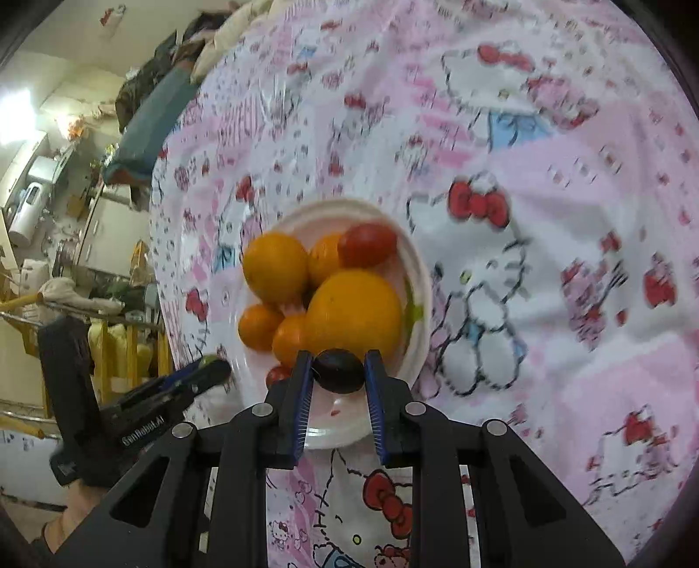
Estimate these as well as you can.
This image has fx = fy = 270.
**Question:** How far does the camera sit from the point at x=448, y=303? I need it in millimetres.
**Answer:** 154 mm

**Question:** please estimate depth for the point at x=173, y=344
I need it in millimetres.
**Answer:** 410 mm

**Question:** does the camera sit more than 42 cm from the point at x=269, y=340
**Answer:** no

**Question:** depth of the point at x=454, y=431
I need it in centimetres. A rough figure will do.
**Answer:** 7 cm

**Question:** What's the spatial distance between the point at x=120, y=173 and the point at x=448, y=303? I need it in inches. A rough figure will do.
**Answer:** 22 in

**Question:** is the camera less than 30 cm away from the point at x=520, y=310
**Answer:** yes

